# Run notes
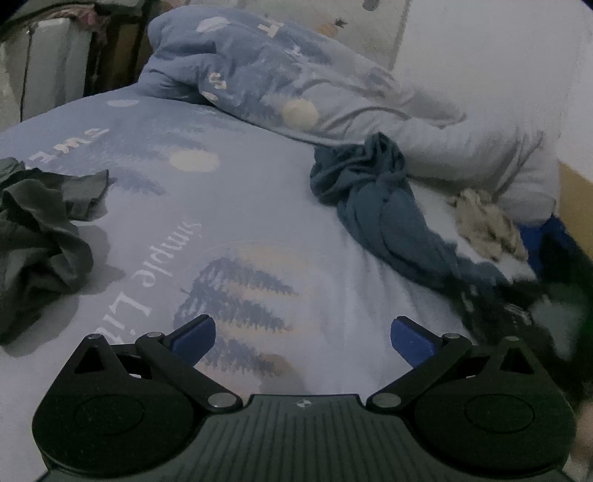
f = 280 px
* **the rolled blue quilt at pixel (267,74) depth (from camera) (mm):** 544
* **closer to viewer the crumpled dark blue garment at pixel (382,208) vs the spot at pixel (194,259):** spot at pixel (194,259)
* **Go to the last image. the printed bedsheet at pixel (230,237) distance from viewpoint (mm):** 266
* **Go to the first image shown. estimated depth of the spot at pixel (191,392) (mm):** 63
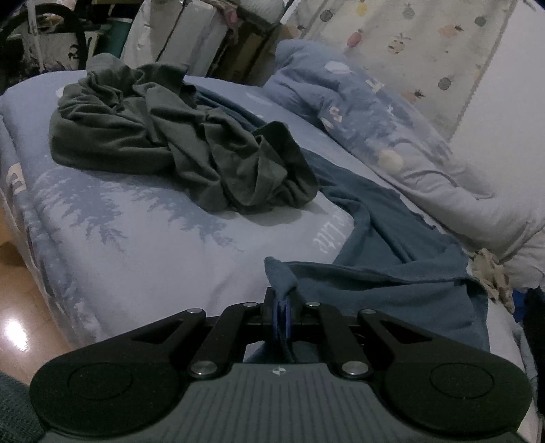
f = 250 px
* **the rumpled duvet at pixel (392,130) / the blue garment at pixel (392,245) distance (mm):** 564
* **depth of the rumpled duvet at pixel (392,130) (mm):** 708
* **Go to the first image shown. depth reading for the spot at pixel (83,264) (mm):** 160
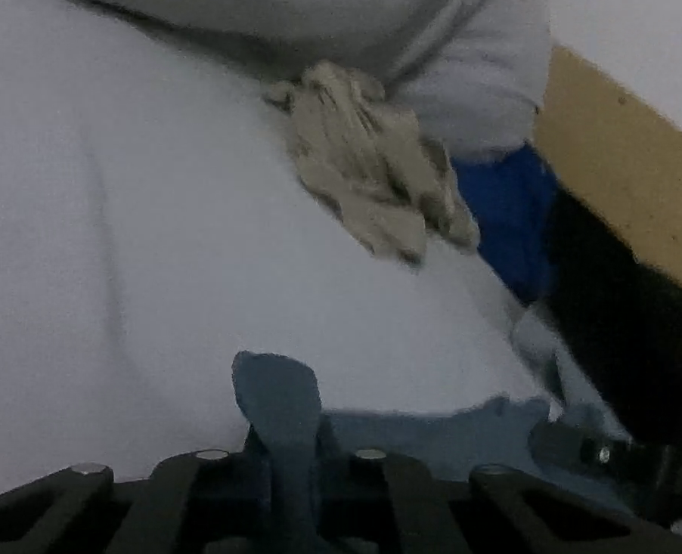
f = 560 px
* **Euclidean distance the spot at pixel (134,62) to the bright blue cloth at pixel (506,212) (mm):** 496
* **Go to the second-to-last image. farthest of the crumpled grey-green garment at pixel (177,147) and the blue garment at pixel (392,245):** blue garment
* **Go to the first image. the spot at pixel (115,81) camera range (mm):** 794
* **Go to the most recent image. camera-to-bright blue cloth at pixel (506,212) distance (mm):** 694
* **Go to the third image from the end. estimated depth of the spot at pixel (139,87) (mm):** 592
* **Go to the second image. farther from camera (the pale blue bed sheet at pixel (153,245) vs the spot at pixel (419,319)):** spot at pixel (419,319)
